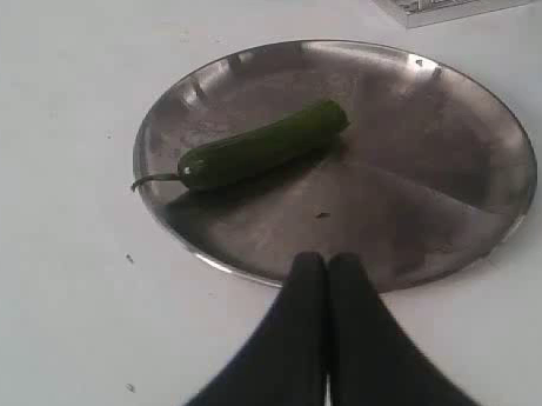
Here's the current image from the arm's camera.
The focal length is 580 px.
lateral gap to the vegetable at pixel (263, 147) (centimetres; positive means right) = -3.7
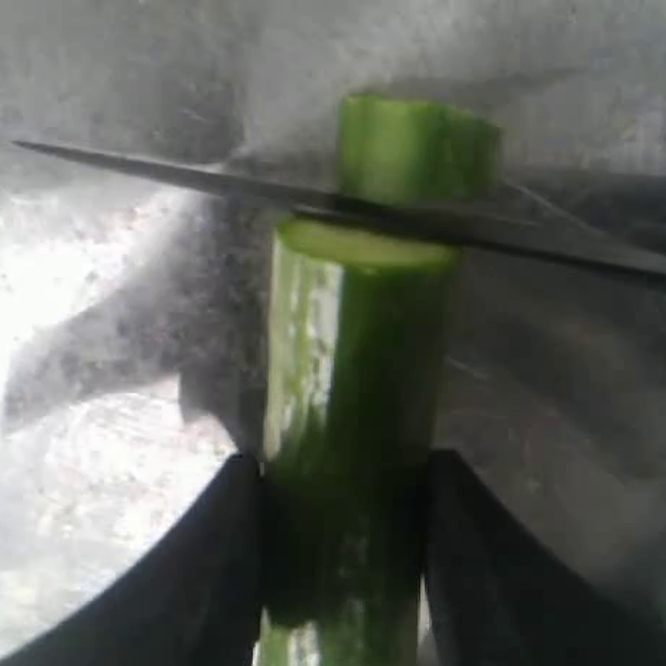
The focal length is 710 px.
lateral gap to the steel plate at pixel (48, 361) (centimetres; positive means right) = -5.3
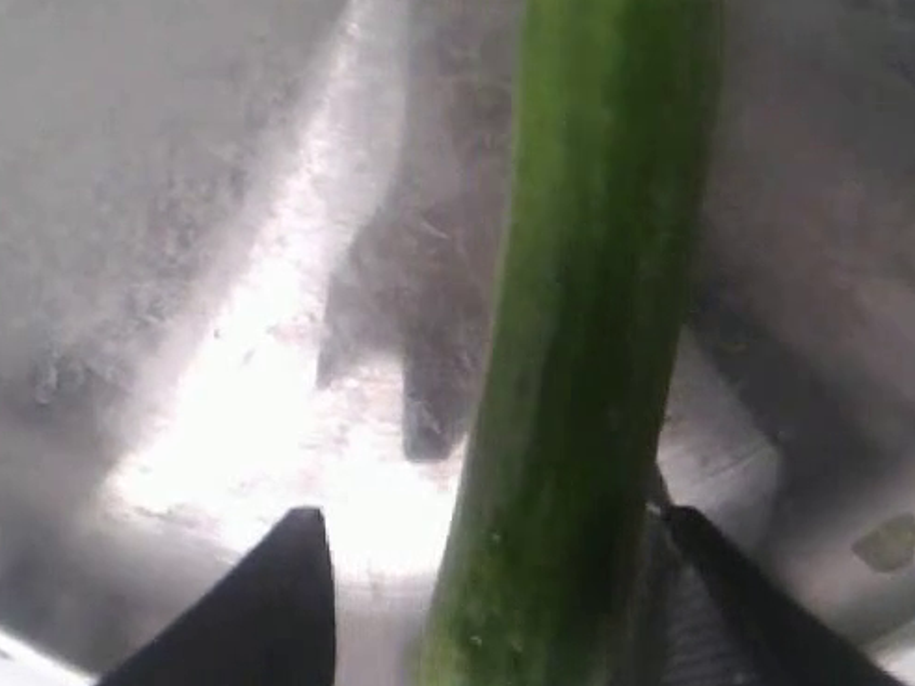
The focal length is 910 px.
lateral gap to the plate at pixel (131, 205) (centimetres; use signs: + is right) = -6.0
